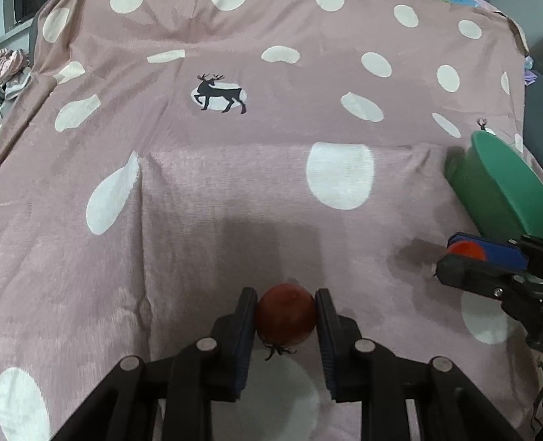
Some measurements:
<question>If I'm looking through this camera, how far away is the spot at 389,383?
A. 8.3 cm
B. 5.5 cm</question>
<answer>B</answer>
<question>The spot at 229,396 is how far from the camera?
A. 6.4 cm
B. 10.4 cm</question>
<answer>A</answer>
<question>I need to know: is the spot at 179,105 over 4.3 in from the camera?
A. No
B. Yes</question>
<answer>B</answer>
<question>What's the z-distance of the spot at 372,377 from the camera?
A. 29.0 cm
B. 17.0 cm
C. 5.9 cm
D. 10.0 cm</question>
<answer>C</answer>
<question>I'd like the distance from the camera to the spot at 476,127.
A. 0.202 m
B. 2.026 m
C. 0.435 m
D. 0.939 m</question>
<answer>C</answer>
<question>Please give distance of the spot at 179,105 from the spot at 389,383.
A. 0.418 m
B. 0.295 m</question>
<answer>B</answer>
